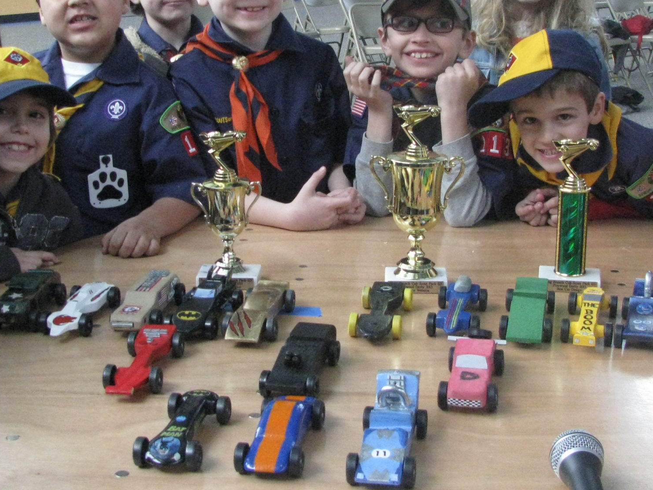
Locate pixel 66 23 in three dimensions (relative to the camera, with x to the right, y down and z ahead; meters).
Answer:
(-0.63, -0.54, 2.31)

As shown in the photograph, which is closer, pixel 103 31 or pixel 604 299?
pixel 604 299

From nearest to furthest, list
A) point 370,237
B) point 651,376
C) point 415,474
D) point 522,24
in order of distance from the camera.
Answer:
1. point 415,474
2. point 651,376
3. point 370,237
4. point 522,24

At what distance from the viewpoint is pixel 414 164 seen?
166 cm

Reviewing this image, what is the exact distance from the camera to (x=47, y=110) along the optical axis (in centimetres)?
212

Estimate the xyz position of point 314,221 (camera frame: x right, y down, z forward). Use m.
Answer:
(-0.03, -0.05, 2.09)

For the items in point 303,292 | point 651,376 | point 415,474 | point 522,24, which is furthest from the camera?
point 522,24

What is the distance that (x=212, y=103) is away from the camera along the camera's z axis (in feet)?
7.89

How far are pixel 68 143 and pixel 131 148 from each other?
6.1 inches

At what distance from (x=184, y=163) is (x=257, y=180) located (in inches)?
7.1

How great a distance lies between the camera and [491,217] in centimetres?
221

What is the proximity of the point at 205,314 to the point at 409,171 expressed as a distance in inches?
17.3

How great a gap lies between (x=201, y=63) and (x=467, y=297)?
115cm

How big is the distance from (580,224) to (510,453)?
62 cm

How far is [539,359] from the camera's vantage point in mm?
1417

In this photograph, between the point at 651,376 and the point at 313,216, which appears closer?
the point at 651,376

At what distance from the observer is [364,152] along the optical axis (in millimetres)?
2205

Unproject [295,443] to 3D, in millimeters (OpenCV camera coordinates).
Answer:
(-36, 227, 1109)

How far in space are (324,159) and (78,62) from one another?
676 millimetres

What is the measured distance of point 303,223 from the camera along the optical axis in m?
2.10

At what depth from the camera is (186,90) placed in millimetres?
2424

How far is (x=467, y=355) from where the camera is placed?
4.30 feet
